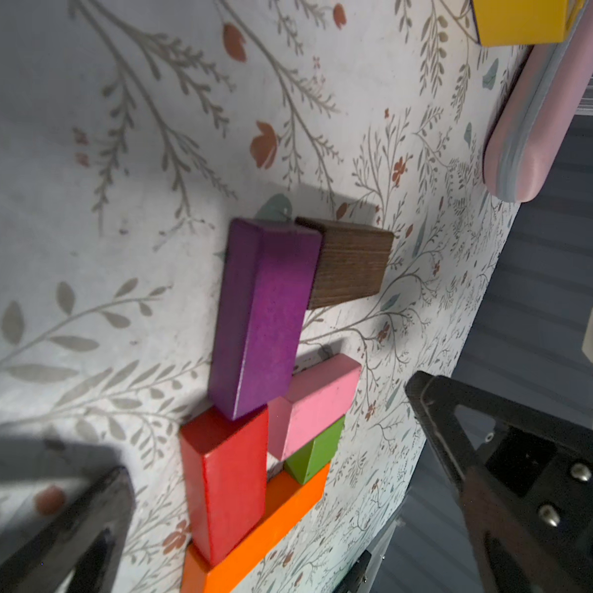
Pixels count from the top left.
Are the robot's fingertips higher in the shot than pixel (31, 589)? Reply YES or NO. YES.
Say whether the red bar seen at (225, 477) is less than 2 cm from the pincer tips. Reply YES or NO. NO.
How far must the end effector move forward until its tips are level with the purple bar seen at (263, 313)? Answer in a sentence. Projected onto the approach axis, the distance from the fingertips to the purple bar seen at (263, 313) comes to 2.4 cm.
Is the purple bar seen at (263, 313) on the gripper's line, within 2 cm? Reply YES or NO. NO.
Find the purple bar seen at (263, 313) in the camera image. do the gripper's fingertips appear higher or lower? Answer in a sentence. The gripper's fingertips are lower in the camera image.
